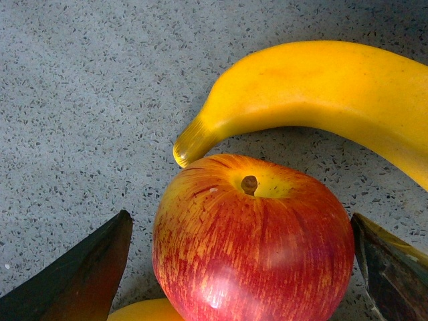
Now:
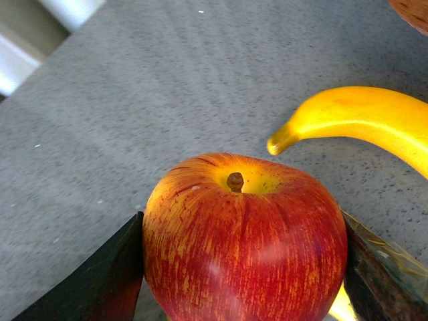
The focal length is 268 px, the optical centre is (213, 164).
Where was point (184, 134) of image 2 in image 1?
[62, 146]
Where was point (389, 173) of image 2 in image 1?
[360, 174]
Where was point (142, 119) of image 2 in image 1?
[1, 129]
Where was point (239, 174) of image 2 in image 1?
moved
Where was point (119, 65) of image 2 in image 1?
out of view
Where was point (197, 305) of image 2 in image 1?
moved
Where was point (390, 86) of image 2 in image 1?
[350, 34]
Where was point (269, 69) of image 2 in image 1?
[174, 27]
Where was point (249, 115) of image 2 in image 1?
[150, 105]
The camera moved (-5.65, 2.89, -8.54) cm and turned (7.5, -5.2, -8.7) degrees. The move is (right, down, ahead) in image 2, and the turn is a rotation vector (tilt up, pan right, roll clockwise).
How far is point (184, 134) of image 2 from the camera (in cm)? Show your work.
In image 1: (62, 146)
Lens distortion: small
With the camera's turn undone = (62, 146) rotated by (-7.5, 5.2, 8.7) degrees = (95, 161)
Disparity in x = 95 − 184 = -89 px
Pixels from centre = 95 − 213 = -118 px
Depth = (focal length × move right − pixels from centre × move ahead) / disparity = (268 × (-5.65) − (-118) × (-8.54)) / (-89) = (-1514.2 − 1007.72) / (-89) = -2521.92 / (-89) = 28.3 cm
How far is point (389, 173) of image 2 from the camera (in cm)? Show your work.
In image 1: (360, 174)
Lens distortion: small
With the camera's turn undone = (360, 174) rotated by (-7.5, 5.2, 8.7) degrees = (390, 237)
Disparity in y = 237 − 173 = 64 px
Pixels from centre = 237 − 164 = 73 px
Depth = (focal length × move down − pixels from centre × move ahead) / disparity = (268 × 2.89 − 73 × (-8.54)) / 64 = (774.52 − (-623.42)) / 64 = 1397.94 / 64 = 21.8 cm
